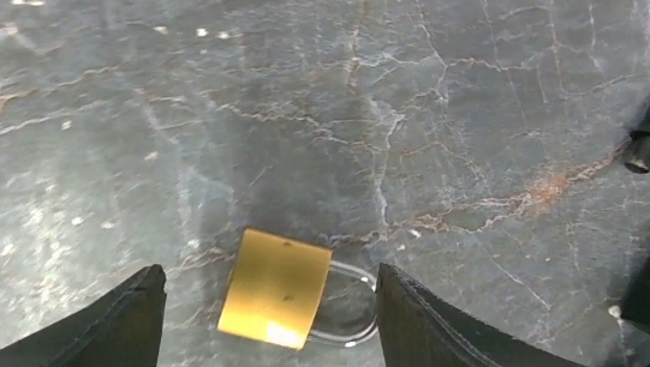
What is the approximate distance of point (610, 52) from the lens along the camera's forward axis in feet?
0.65

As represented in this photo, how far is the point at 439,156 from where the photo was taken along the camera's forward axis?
0.19 metres

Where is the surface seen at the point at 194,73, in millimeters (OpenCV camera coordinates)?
(-45, -37, 175)

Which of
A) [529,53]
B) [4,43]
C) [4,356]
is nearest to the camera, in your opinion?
[4,356]

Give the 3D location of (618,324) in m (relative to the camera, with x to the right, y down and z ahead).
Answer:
(0.112, 0.055, 0.206)

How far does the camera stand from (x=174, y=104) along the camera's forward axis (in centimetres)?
17.5

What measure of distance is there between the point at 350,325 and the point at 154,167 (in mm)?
90

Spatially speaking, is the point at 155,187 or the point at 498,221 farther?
the point at 498,221

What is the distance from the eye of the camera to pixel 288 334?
0.17 meters

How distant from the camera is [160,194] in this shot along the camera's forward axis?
175mm

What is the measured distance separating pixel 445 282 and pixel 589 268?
0.183 feet

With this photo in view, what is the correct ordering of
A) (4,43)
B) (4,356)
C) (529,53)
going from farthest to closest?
(529,53) > (4,43) > (4,356)

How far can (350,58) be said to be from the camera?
0.18 m

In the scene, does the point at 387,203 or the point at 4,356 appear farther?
the point at 387,203

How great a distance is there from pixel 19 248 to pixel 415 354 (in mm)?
139

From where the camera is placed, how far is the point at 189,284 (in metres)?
0.18

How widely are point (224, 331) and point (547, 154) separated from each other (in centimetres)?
13.4

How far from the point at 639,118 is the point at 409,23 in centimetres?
9.3

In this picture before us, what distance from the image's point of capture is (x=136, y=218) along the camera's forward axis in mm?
175

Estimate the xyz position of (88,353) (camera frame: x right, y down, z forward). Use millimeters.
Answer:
(-40, 29, 83)

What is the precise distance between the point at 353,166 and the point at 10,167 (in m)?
0.12

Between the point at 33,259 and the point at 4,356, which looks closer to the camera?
the point at 4,356

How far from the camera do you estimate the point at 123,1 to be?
0.17 metres
